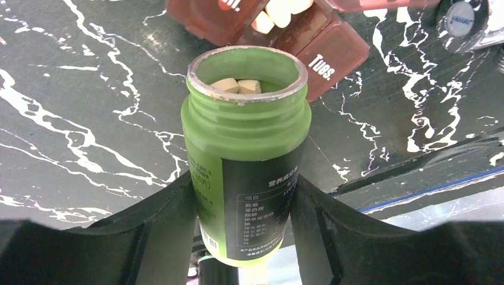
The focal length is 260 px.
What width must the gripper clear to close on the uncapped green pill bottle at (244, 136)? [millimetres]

about 43 mm

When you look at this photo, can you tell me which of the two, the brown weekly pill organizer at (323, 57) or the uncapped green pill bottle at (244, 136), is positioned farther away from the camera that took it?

the brown weekly pill organizer

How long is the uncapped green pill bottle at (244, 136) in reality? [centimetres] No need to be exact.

about 10 cm

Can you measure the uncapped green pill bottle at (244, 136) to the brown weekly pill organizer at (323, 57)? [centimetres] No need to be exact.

about 6 cm

